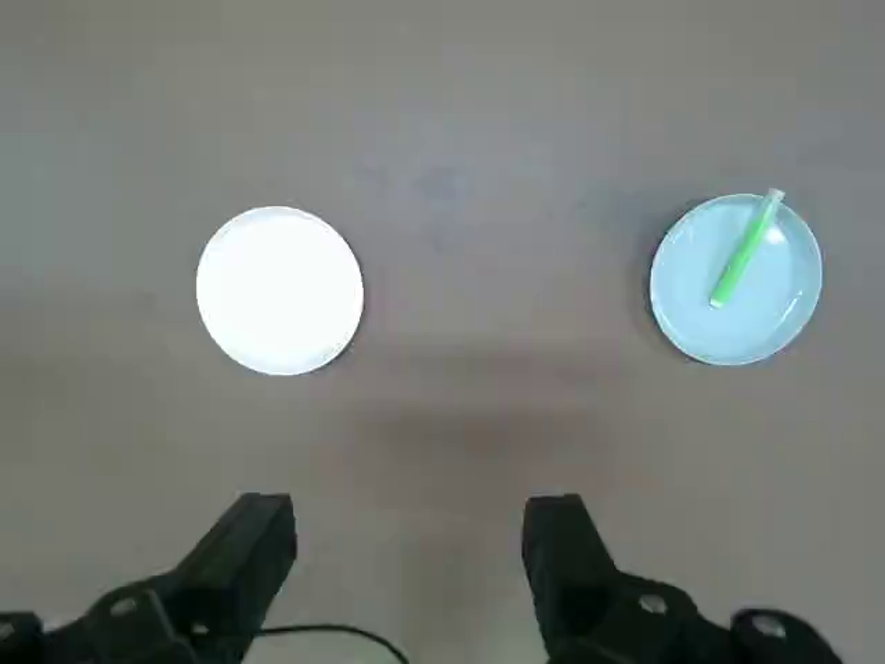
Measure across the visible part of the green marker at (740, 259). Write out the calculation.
Actual span ≈ 13.6 cm
Edge pixels: (714, 307), (778, 191)
Apparent span = √((778 - 714)² + (307 - 191)²) = 132 px
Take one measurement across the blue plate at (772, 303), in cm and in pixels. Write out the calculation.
Actual span ≈ 18.8 cm
Edge pixels: (650, 279), (822, 279)
Apparent span = 822 - 650 = 172 px
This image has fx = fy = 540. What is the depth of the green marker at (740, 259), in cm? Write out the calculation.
Depth = focal length · actual span / apparent span = 540 · 13.6 / 132 = 55.6 cm
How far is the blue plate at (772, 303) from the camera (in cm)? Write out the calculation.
Depth = focal length · actual span / apparent span = 540 · 18.8 / 172 = 59.0 cm
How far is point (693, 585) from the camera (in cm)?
64.5
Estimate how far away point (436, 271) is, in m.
0.60
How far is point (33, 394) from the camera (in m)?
0.62
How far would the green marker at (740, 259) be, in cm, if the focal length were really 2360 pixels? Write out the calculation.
Depth = focal length · actual span / apparent span = 2360 · 13.6 / 132 = 243.2 cm
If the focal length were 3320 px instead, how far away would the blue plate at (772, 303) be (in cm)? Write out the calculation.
Depth = focal length · actual span / apparent span = 3320 · 18.8 / 172 = 362.9 cm
